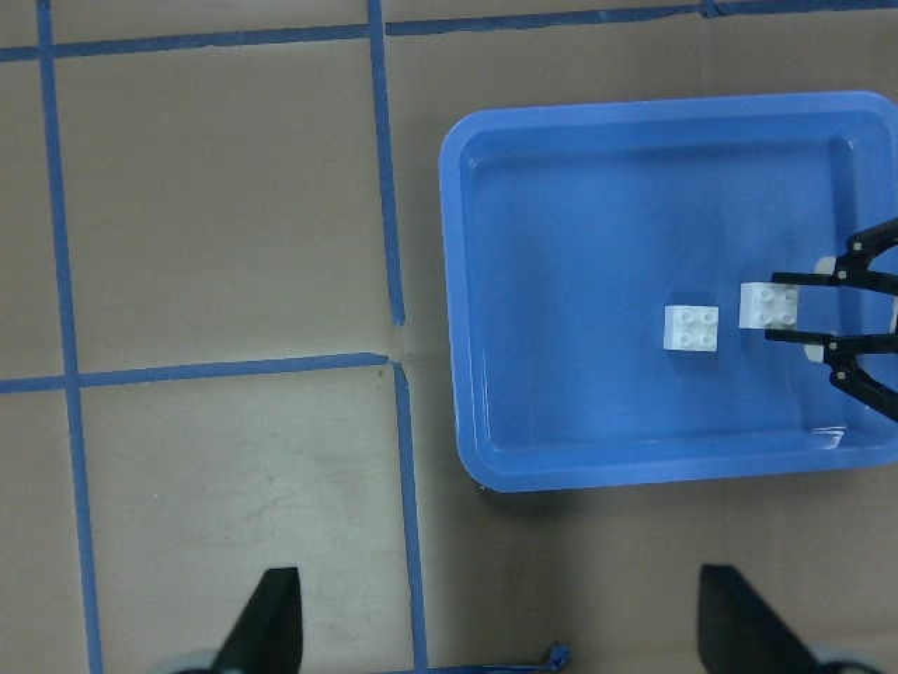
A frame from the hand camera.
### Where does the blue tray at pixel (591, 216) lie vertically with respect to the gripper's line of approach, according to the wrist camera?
11.1 cm up

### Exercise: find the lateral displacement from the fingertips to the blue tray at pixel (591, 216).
8.8 cm to the right

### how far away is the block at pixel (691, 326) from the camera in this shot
approx. 46.8 cm

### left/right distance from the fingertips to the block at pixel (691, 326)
15.6 cm to the right

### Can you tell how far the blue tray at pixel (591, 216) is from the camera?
approx. 48.6 cm

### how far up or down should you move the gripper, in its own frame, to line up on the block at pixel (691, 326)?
3.2 cm up

